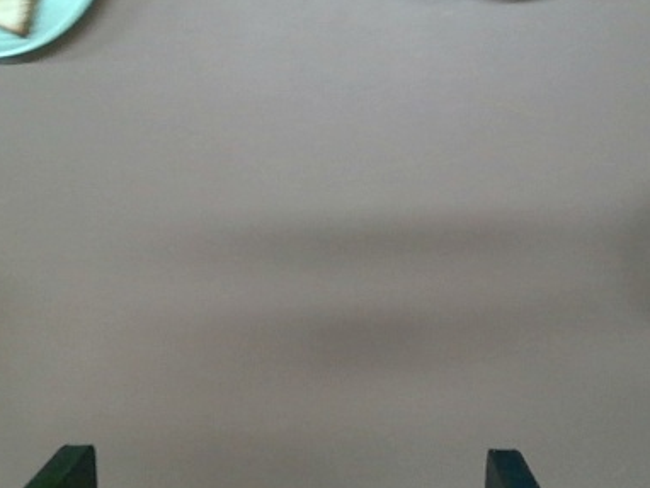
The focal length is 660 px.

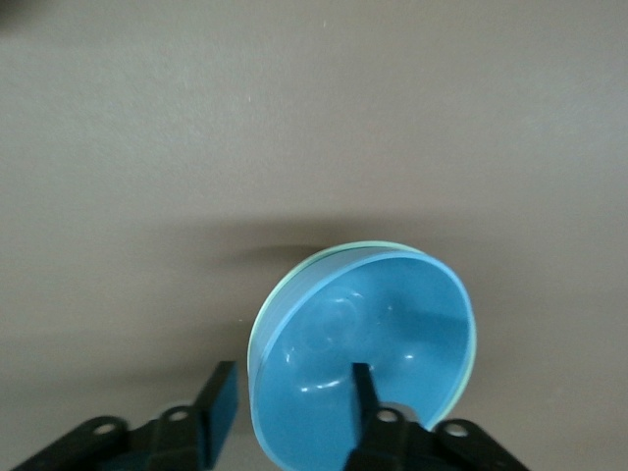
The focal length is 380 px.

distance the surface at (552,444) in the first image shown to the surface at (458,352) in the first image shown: 0.113m.
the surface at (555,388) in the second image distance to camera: 0.310m.
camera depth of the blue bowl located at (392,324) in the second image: 0.239m.
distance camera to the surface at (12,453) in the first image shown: 0.591m.
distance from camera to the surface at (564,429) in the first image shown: 0.544m.
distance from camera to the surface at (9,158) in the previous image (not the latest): 0.527m.
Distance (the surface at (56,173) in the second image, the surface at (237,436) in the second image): 0.211m.
